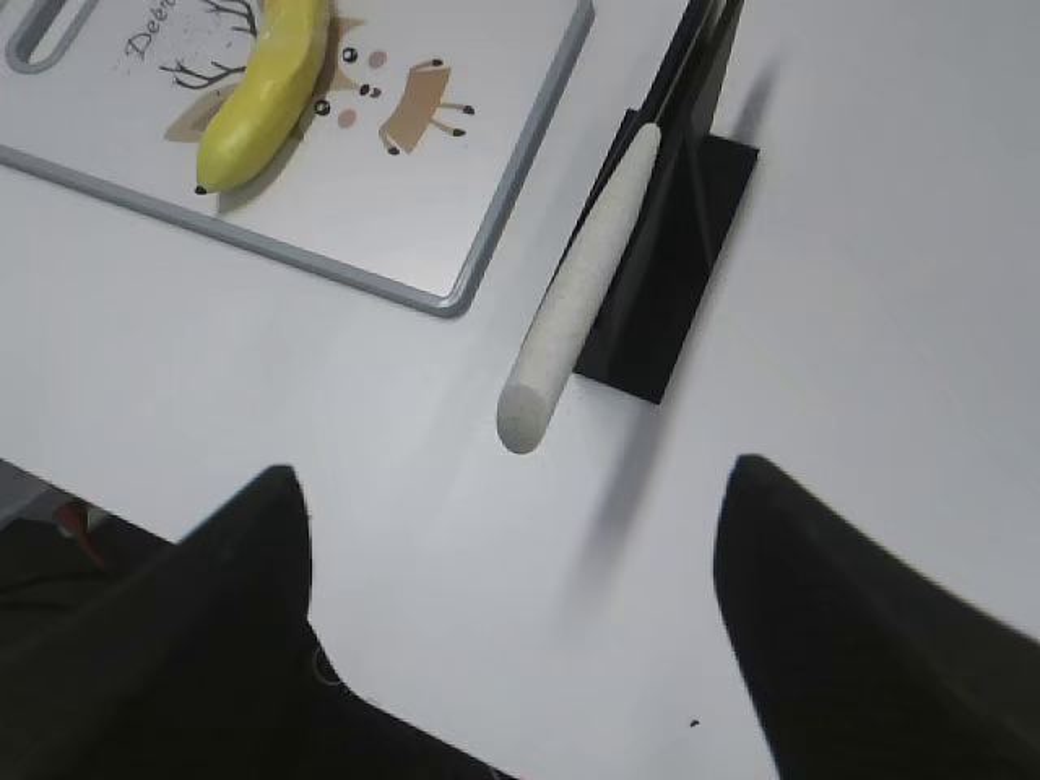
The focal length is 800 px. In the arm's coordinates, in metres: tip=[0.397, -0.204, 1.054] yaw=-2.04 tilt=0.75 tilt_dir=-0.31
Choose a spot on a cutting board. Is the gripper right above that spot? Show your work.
Cutting board: at (472, 246)
Going straight down, the gripper lands at: (591, 585)
Offset right in the picture ~ -0.058 m
Offset up in the picture ~ 0.178 m
Picture right, in the arm's axes = (cos(yaw), sin(yaw)) = (cos(-2.04), sin(-2.04)) = (-0.452, -0.892)
Picture up, in the arm's axes = (-sin(yaw), cos(yaw)) = (0.892, -0.452)
Move = offset right * picture right + offset up * picture up = -0.058 * (-0.452, -0.892) + 0.178 * (0.892, -0.452) = (0.185, -0.029) m
Goal = tip + move = (0.397, -0.204) + (0.185, -0.029) = (0.582, -0.233) m
Length of the move = sqrt(0.185**2 + (-0.029)**2) = 0.187 m
Lined up (within 0.02 m)? 0.187 >= 0.02, so no
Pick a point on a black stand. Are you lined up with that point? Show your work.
Black stand: at (691, 212)
Going straight down, the gripper lands at: (591, 585)
Offset right in the picture ~ 0.055 m
Offset up in the picture ~ 0.166 m
Picture right, in the arm's axes = (cos(yaw), sin(yaw)) = (cos(-2.04), sin(-2.04)) = (-0.452, -0.892)
Picture up, in the arm's axes = (-sin(yaw), cos(yaw)) = (0.892, -0.452)
Move = offset right * picture right + offset up * picture up = 0.055 * (-0.452, -0.892) + 0.166 * (0.892, -0.452) = (0.123, -0.124) m
Goal = tip + move = (0.397, -0.204) + (0.123, -0.124) = (0.520, -0.328) m
Length of the move = sqrt(0.123**2 + (-0.124)**2) = 0.175 m
Lined up (within 0.02 m)? 0.175 >= 0.02, so no
